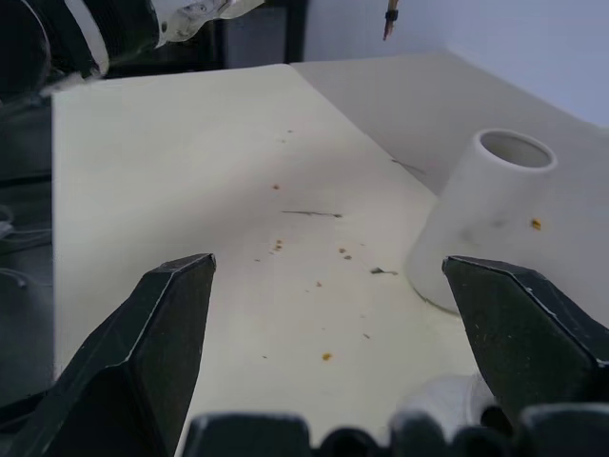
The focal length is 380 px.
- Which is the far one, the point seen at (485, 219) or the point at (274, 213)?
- The point at (274, 213) lies farther out.
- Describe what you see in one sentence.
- Between two dark gripper fingers is a pale tabletop scattered with small dried bits and twig-like pieces, with a white hollow object standing on the right.
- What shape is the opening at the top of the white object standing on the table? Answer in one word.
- Round
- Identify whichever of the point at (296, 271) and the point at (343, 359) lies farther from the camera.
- The point at (296, 271) is farther.
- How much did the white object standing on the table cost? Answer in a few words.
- Can't tell from the photo.
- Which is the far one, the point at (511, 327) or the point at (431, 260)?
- Probably the point at (431, 260).
